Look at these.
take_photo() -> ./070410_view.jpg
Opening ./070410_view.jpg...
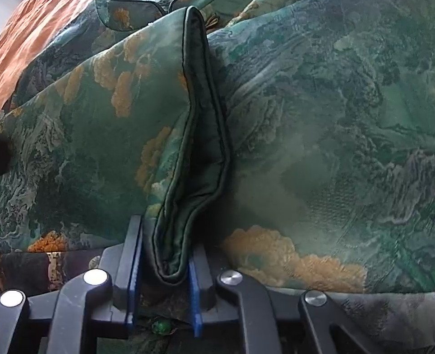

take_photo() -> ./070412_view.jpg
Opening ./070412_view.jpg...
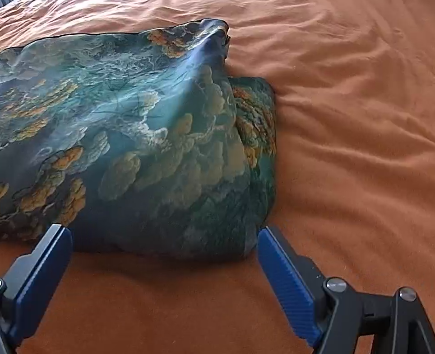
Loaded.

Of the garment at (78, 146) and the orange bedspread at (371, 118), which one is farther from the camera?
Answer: The orange bedspread
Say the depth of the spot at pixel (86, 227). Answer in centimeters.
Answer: 15.2 cm
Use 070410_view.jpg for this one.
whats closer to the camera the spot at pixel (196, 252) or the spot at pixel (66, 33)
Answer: The spot at pixel (196, 252)
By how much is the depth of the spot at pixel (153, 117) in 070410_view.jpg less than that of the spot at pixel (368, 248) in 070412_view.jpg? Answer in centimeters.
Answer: 5.4 cm
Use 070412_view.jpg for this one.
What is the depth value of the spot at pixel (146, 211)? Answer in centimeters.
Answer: 15.6 cm
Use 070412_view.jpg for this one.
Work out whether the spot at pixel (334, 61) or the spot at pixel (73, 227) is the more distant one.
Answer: The spot at pixel (334, 61)
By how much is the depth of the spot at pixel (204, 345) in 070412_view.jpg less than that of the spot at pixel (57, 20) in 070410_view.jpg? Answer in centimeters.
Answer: 23.0 cm
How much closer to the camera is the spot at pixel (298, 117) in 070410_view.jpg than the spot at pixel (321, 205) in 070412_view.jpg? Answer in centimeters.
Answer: 9.1 cm
